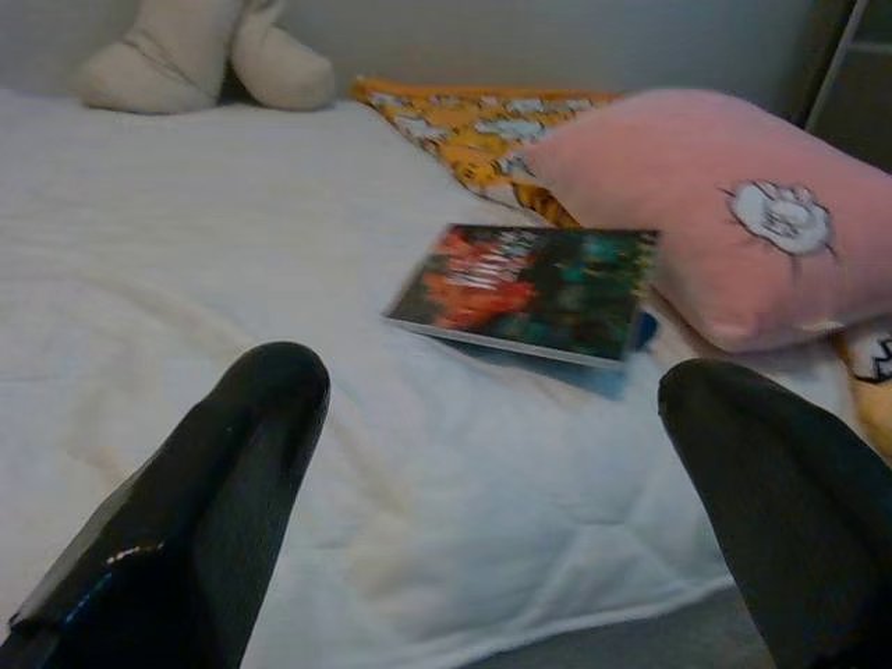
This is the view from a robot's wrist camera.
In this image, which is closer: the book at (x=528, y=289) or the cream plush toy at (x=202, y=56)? book
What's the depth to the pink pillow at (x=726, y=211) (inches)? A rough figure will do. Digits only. 18
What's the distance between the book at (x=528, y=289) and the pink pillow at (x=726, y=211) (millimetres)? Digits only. 177
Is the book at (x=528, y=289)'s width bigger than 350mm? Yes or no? No
